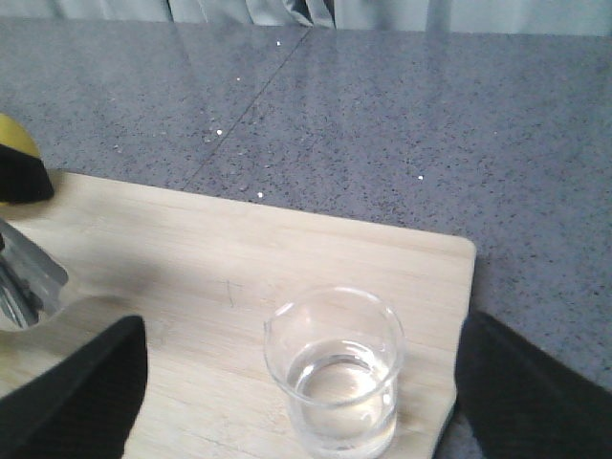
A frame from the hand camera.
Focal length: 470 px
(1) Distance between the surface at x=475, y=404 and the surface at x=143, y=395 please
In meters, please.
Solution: About 0.076m.
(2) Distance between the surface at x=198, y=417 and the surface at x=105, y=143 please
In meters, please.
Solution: About 0.298m.
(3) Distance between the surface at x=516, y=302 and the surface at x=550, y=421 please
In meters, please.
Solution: About 0.193m.
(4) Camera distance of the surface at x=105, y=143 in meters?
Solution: About 0.424m.
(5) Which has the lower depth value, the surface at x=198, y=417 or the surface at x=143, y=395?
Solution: The surface at x=143, y=395.
